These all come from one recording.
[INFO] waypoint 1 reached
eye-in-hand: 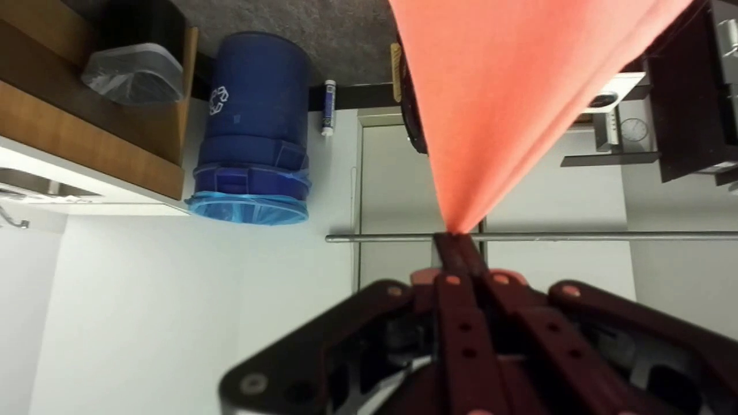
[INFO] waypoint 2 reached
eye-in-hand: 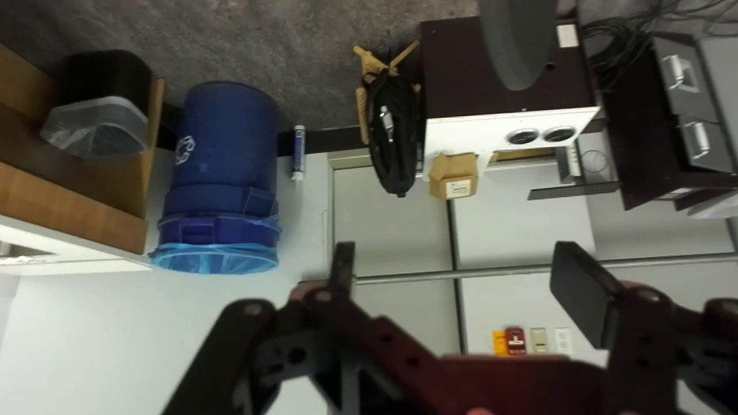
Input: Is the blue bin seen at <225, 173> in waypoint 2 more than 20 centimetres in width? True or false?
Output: True
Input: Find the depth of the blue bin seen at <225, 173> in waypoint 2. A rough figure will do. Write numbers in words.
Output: Two hundred thirteen centimetres
